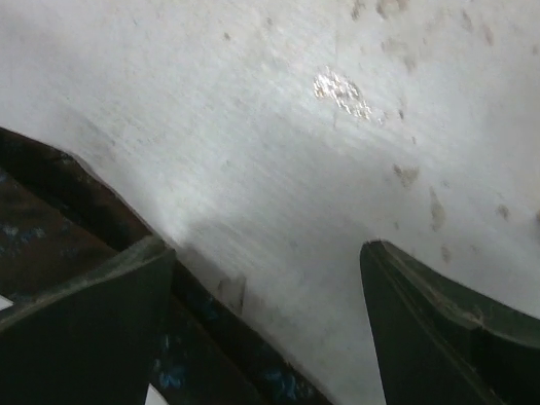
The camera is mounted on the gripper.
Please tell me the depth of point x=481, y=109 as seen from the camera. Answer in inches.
5.6 inches
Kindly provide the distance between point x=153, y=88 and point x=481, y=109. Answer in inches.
4.5 inches
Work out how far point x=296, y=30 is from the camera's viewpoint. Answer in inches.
6.0 inches
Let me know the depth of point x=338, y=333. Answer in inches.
6.2 inches
